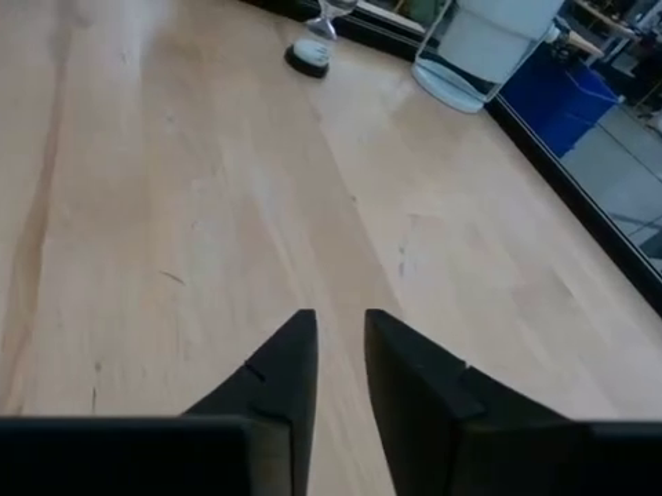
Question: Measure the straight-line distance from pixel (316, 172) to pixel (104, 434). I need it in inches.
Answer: About 11.8 in, straight-line.

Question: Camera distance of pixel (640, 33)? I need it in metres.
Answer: I'd estimate 4.806 m.

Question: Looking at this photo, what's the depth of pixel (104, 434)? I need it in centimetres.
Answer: Around 3.3 cm.

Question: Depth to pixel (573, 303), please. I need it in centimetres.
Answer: 37.2 cm or so.

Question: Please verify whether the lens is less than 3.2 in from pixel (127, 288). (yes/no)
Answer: No

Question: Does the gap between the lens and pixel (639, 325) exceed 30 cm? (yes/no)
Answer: Yes

